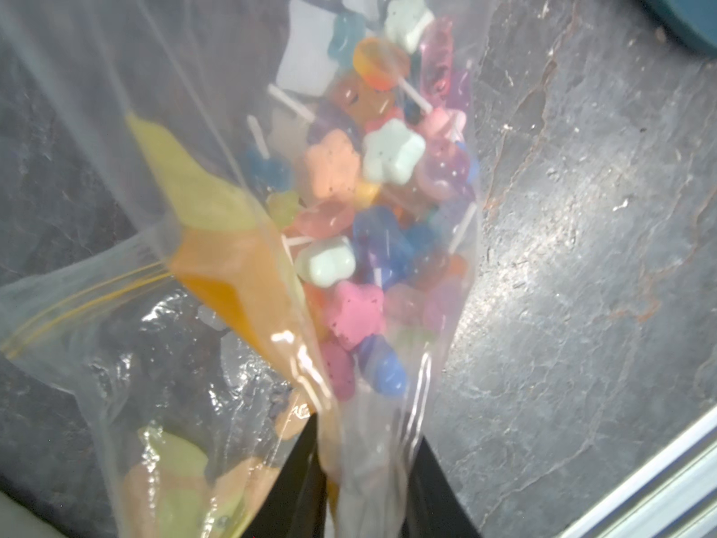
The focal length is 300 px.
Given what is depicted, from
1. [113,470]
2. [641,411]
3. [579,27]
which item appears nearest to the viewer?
[579,27]

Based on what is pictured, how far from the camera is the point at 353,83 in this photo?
0.14 meters

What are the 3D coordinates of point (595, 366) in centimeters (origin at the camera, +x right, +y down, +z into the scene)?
(13.3, 5.1, 16.9)

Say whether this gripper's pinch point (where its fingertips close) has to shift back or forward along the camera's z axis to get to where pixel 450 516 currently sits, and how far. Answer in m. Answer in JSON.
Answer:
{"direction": "back", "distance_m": 0.036}

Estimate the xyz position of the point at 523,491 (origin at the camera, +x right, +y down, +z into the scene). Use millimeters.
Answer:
(101, 127, 187)

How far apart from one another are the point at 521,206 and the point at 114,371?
0.25 m

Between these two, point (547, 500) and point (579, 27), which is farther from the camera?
point (547, 500)

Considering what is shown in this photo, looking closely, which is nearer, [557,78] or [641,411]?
[557,78]

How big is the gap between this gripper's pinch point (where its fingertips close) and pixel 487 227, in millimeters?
116

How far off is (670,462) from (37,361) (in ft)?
1.29

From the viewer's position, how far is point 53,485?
0.701ft

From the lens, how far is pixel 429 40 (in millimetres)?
139

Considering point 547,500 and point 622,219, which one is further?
point 547,500

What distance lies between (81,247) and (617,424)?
329 mm

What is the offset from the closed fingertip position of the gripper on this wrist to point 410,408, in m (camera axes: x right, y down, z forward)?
(0.029, 0.027, 0.079)

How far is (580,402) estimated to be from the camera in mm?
174

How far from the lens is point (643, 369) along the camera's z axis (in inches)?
6.59

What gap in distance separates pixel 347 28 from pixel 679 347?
232 millimetres

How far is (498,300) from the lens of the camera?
16.7 centimetres

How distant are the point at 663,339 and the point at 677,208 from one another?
0.07 meters

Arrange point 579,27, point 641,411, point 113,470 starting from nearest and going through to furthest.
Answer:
point 579,27 → point 641,411 → point 113,470

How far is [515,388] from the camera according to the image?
175 mm

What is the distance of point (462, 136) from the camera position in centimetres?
15.0

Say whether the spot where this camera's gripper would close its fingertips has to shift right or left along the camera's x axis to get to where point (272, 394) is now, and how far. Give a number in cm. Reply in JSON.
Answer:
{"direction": "left", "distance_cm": 5.1}

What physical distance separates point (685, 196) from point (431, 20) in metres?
0.15

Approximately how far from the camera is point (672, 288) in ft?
0.52

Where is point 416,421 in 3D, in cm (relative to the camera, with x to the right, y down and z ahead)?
(3.4, 8.3, 17.9)
